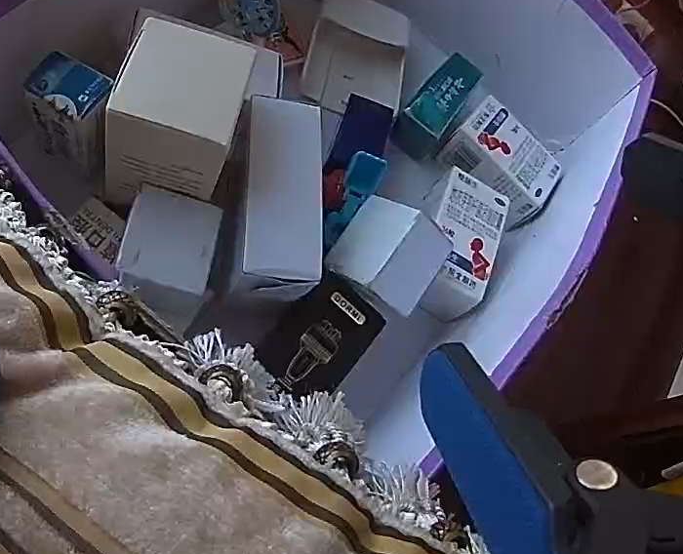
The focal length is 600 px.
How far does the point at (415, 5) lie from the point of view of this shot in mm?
396

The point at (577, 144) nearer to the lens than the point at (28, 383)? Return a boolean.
false

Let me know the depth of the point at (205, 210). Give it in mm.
261

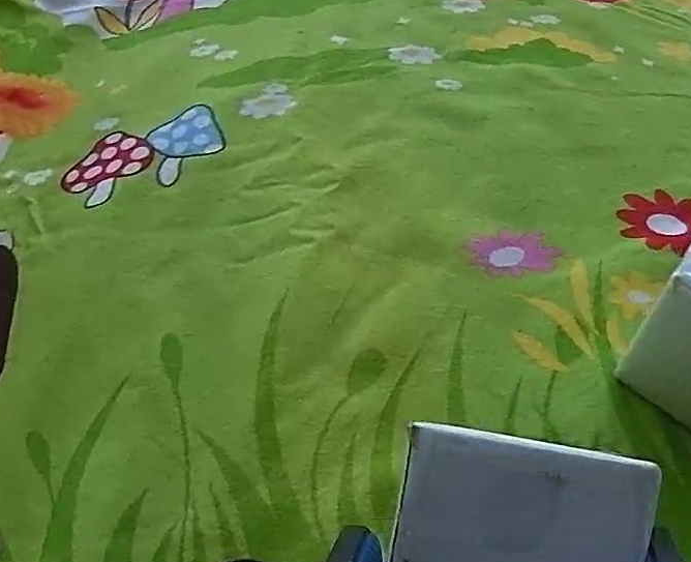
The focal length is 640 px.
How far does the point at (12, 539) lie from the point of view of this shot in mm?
144

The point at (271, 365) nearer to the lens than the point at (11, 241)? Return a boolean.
true

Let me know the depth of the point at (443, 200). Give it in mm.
200

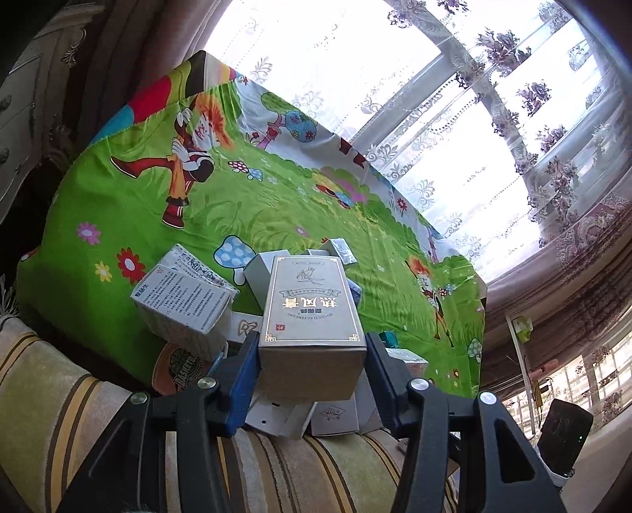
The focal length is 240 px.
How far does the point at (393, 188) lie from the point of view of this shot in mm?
701

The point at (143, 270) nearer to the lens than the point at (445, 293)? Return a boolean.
true

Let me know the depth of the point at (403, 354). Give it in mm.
226

